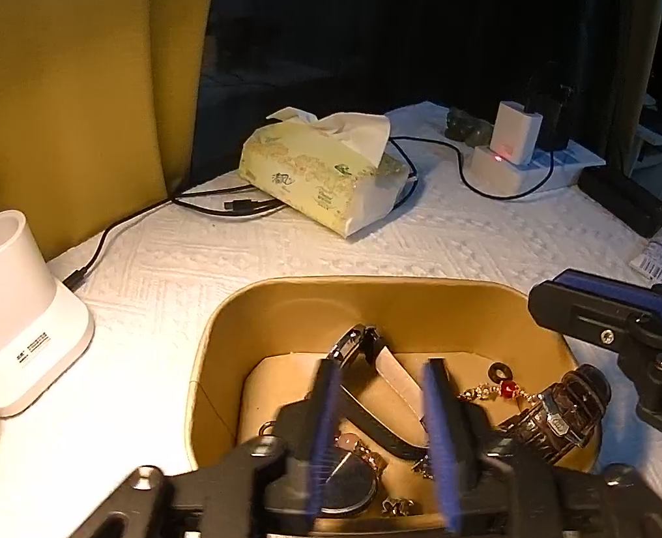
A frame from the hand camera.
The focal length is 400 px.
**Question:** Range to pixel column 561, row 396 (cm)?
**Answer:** 11.4 centimeters

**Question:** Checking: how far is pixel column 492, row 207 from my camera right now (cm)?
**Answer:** 35.6 centimeters

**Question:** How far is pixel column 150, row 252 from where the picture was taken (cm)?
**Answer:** 29.3 centimeters

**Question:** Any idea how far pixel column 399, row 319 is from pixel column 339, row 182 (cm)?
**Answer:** 11.7 centimeters

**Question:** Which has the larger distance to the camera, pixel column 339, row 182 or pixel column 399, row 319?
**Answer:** Pixel column 339, row 182

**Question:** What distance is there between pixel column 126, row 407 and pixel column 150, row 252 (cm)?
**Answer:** 13.7 centimeters

